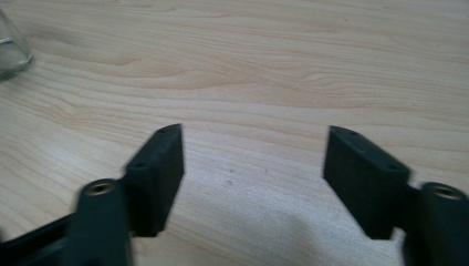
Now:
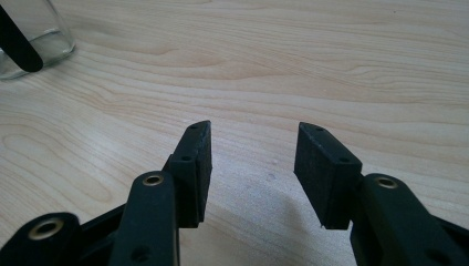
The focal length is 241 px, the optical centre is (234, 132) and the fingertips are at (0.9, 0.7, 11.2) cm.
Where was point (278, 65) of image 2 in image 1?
[238, 74]
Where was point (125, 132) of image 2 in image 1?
[87, 146]
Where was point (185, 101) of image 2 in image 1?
[147, 112]
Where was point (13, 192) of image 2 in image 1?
out of view
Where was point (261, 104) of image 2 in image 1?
[221, 113]
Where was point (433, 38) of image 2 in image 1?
[377, 45]
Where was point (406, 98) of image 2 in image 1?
[353, 102]
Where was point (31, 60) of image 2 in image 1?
out of view
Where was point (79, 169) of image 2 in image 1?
[38, 186]
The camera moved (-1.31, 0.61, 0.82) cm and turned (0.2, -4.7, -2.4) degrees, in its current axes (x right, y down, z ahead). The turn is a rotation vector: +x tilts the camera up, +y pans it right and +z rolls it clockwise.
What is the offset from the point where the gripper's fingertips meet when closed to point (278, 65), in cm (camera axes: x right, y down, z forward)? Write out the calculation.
In image 1: (238, 74)
Lens distortion: small
Without the rotation = (238, 74) rotated by (-0.2, 4.7, 2.4) degrees = (260, 75)
Shift in x = 260 − 278 = -18 px
Pixels from centre = 260 − 234 = 26 px
Depth = (focal length × move right − pixels from centre × move ahead) ÷ shift = (241 × (-1.31) − 26 × 0.82) ÷ (-18) = (-315.71 − 21.32) ÷ (-18) = -337.03 ÷ (-18) = 18.7 cm
Right of the camera = (x − centre x) × depth ÷ focal length = (278 − 234) × 18.7 ÷ 241 = 3.4 cm
Down from the camera = (y − centre y) × depth ÷ focal length = (65 − 132) × 18.7 ÷ 241 = -5.2 cm
From the fingertips = (right, down, depth) − fingertips = (3.4, -5.2, 18.7) − (0.9, 0.7, 11.2) = (2.5, -5.9, 7.5) cm
Would the fingertips close on that exact spot? no
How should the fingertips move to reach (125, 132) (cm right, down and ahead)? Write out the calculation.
In image 1: (87, 146)
Lens distortion: small
Without the rotation = (87, 146) rotated by (-0.2, 4.7, 2.4) degrees = (112, 141)
Shift in x = 112 − 125 = -13 px
Pixels from centre = 112 − 234 = -122 px
Depth = (focal length × move right − pixels from centre × move ahead) ÷ shift = (241 × (-1.31) − (-122) × 0.82) ÷ (-13) = (-315.71 − (-100.04)) ÷ (-13) = -215.67 ÷ (-13) = 16.6 cm
Right of the camera = (x − centre x) × depth ÷ focal length = (125 − 234) × 16.6 ÷ 241 = -7.5 cm
Down from the camera = (y − centre y) × depth ÷ focal length = (132 − 132) × 16.6 ÷ 241 = 0.0 cm
From the fingertips = (right, down, depth) − fingertips = (-7.5, 0.0, 16.6) − (0.9, 0.7, 11.2) = (-8.4, -0.7, 5.4) cm
Would the fingertips close on that exact spot? no
